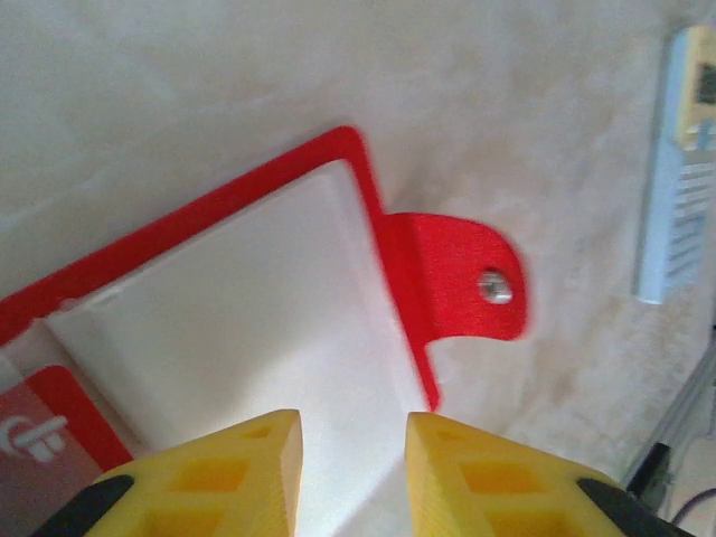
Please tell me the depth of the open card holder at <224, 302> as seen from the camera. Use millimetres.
101 mm.
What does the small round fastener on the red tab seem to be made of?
It seems to be made of shiny metal.
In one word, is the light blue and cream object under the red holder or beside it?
Beside
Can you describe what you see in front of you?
I see an open red holder with pale plastic sleeves lying on a mottled, stone-like surface, with a light blue and cream object and some cables off to the right and my yellow gripper fingers at the bottom.
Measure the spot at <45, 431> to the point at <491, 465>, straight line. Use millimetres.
77 mm.
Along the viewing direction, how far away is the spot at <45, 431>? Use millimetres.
77 mm.
